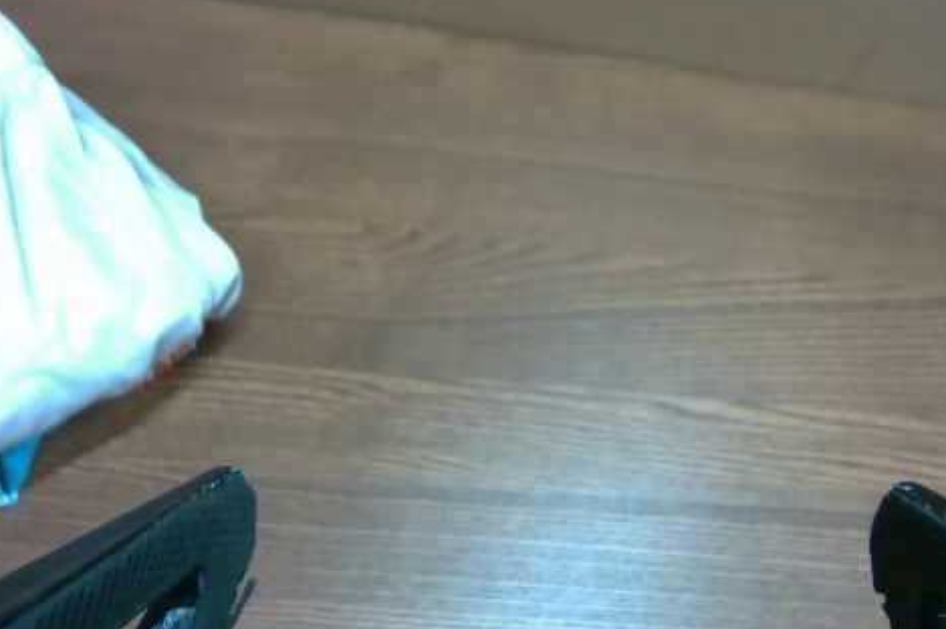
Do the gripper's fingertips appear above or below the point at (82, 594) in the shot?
above
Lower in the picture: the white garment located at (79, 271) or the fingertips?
the fingertips
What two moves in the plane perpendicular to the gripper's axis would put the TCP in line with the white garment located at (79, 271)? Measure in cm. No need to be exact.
25 cm to the left, 7 cm down
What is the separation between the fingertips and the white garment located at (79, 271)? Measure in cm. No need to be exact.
34 cm
